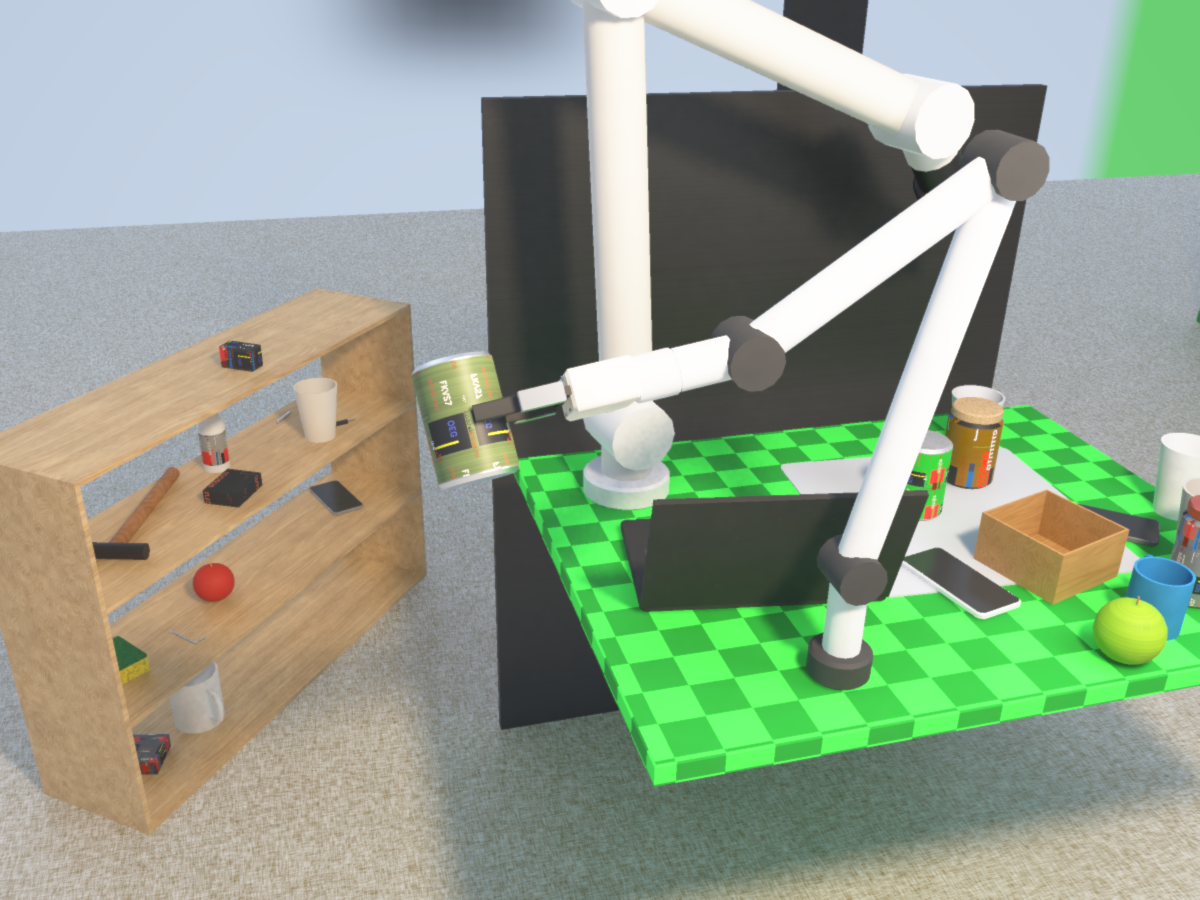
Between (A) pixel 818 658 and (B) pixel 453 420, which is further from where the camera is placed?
(A) pixel 818 658

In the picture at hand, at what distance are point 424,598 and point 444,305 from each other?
204.3cm

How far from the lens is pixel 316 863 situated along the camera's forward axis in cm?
178.7

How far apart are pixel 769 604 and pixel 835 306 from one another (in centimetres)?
46.0

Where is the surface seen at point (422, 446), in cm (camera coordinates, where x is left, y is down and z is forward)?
(50.7, -1.0, 317.5)

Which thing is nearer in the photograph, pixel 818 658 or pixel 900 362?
pixel 818 658

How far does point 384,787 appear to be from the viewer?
1943mm

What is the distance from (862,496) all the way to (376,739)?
124.1cm

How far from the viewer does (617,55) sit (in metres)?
1.31

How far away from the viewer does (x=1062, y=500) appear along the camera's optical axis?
1468 mm

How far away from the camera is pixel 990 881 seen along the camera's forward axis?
5.827ft

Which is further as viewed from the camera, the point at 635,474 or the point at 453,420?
the point at 635,474

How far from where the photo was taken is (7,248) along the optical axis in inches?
193.26

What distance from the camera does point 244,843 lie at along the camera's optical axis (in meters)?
1.82

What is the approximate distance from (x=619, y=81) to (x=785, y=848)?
124.0 cm

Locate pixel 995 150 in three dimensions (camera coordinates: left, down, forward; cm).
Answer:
(-35.4, -26.8, 99.6)

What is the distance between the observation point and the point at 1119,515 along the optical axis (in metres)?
1.55
